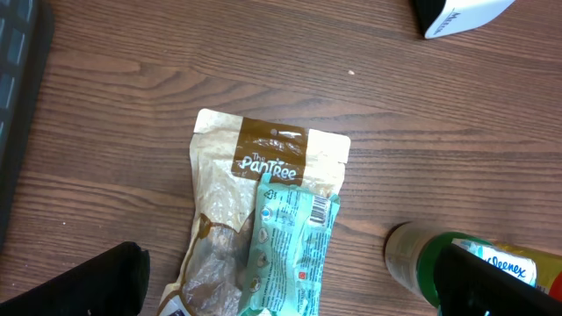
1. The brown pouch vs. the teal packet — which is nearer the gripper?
teal packet
